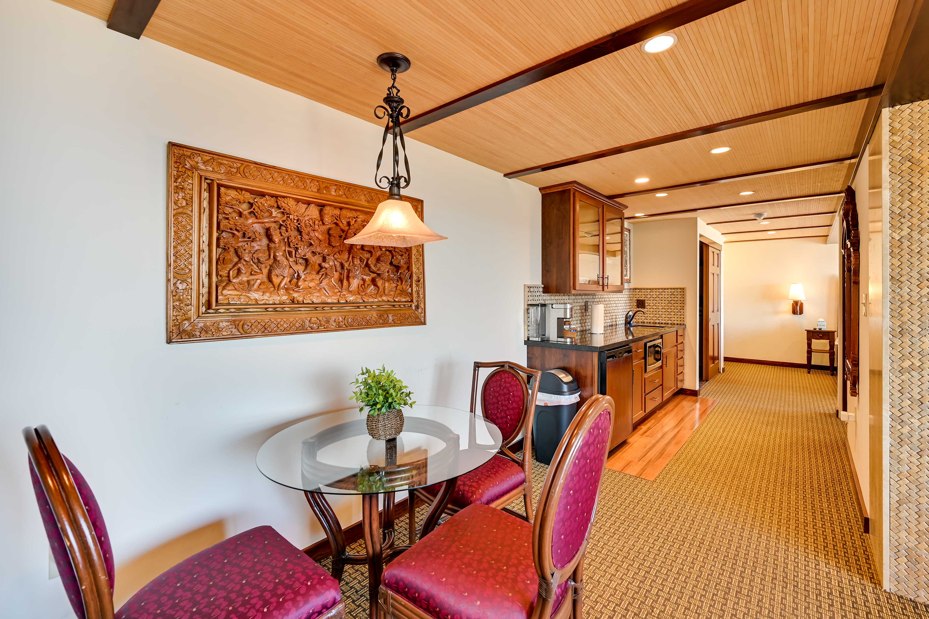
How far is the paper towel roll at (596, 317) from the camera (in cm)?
437.1
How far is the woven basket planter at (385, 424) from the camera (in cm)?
171.0
